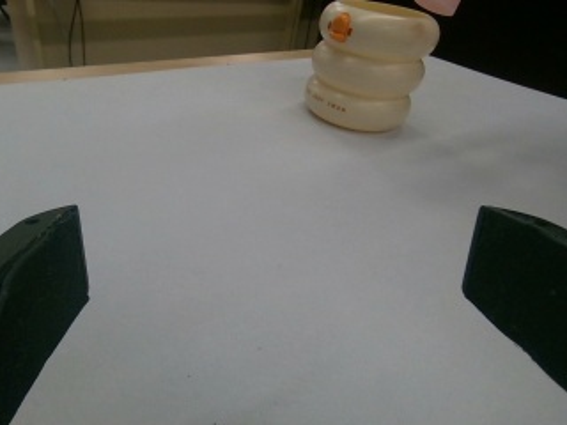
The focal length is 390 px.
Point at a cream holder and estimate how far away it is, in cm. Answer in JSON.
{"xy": [381, 36], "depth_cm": 30.7}
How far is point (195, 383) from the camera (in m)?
0.15
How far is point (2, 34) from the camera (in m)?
2.84
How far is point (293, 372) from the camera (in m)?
0.16
